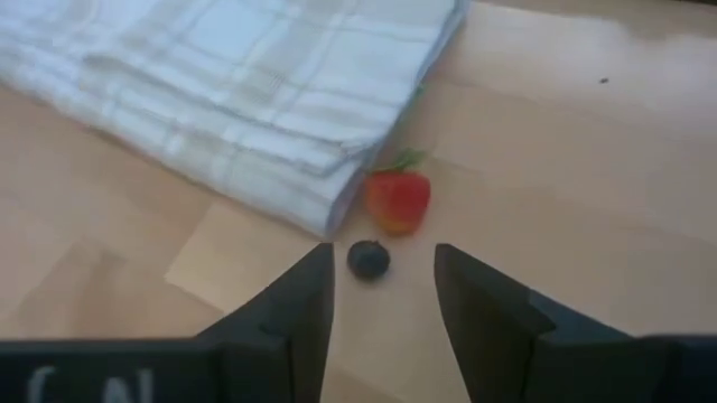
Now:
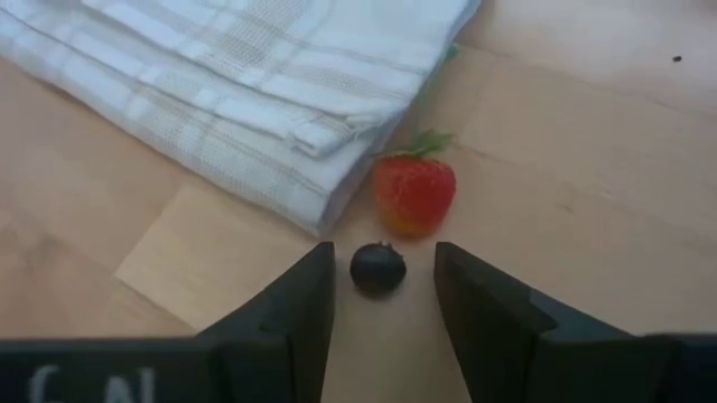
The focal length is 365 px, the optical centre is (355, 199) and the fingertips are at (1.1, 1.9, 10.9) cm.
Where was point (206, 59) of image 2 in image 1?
[229, 104]
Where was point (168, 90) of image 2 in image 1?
[201, 130]
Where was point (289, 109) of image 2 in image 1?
[296, 139]
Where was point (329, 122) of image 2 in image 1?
[328, 148]
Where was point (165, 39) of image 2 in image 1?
[194, 90]
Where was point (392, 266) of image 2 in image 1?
[380, 257]
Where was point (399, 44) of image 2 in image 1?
[378, 84]
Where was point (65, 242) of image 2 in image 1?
[120, 256]
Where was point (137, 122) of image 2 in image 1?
[176, 156]
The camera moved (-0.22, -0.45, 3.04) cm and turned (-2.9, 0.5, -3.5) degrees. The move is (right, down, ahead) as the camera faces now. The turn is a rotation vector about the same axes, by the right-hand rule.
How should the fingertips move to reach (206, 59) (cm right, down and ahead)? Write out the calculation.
In image 1: (229, 104)
Lens distortion: small
With the camera's turn undone = (229, 104) rotated by (2.9, -0.5, 3.5) degrees = (230, 76)
Parallax in x = 230 - 206 = 24 px
Pixels from centre = 230 - 355 = -125 px
Depth = (focal length * move right - pixels from centre * move ahead) / parallax = (365 * (-0.22) - (-125) * 3.04) / 24 = (-80.3 - (-380)) / 24 = 299.7 / 24 = 12.5 cm
Right of the camera = (x - centre x) * depth / focal length = (206 - 355) * 12.5 / 365 = -5.1 cm
Down from the camera = (y - centre y) * depth / focal length = (59 - 199) * 12.5 / 365 = -4.8 cm
From the fingertips = (right, down, depth) - fingertips = (-5.1, -4.8, 12.5) - (1.1, 1.9, 10.9) = (-6.2, -6.7, 1.6) cm
Would the fingertips close on that exact spot? no
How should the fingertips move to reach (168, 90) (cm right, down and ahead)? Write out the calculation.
In image 1: (201, 130)
Lens distortion: small
With the camera's turn undone = (201, 130) rotated by (2.9, -0.5, 3.5) degrees = (201, 101)
Parallax in x = 201 - 168 = 33 px
Pixels from centre = 201 - 355 = -154 px
Depth = (focal length * move right - pixels from centre * move ahead) / parallax = (365 * (-0.22) - (-154) * 3.04) / 33 = (-80.3 - (-468.16)) / 33 = 387.86 / 33 = 11.8 cm
Right of the camera = (x - centre x) * depth / focal length = (168 - 355) * 11.8 / 365 = -6.0 cm
Down from the camera = (y - centre y) * depth / focal length = (90 - 199) * 11.8 / 365 = -3.5 cm
From the fingertips = (right, down, depth) - fingertips = (-6.0, -3.5, 11.8) - (1.1, 1.9, 10.9) = (-7.1, -5.4, 0.9) cm
Would the fingertips close on that exact spot? no
